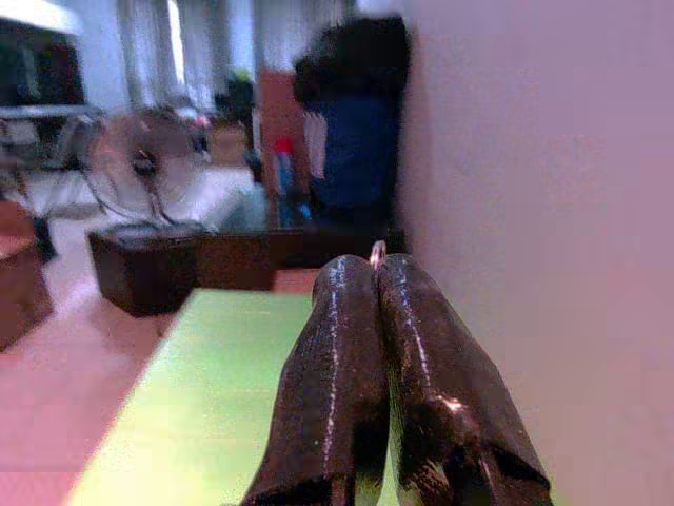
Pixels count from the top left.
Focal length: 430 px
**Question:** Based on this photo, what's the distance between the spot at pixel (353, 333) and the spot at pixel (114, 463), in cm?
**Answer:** Around 45.3 centimeters

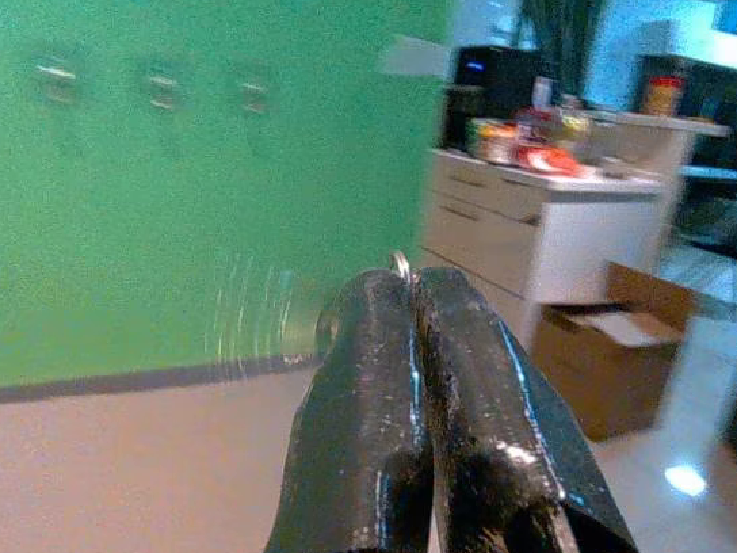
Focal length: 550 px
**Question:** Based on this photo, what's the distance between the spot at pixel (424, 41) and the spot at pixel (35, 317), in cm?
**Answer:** Around 51.6 centimeters

